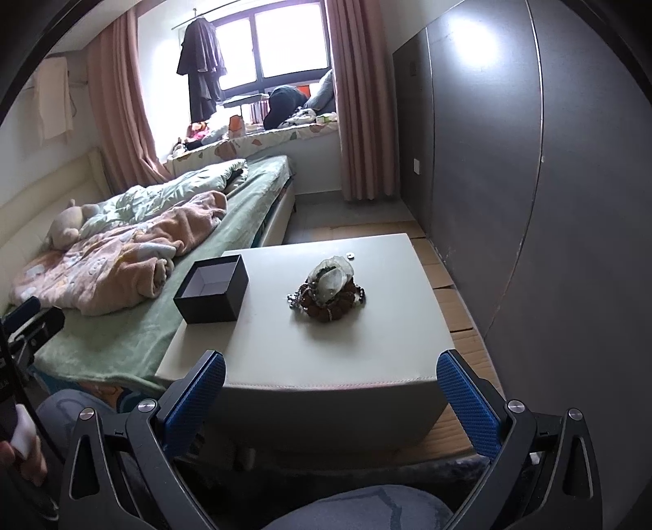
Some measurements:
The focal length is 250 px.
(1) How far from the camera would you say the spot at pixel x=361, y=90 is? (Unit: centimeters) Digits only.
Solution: 130
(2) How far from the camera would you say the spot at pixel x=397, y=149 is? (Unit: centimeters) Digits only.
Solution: 166
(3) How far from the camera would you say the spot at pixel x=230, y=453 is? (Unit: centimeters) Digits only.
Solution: 52
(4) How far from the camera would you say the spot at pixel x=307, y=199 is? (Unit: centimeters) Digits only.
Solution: 196
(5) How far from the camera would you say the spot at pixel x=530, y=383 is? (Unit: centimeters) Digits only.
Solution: 48
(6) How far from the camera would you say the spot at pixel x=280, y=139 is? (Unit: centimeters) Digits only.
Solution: 166
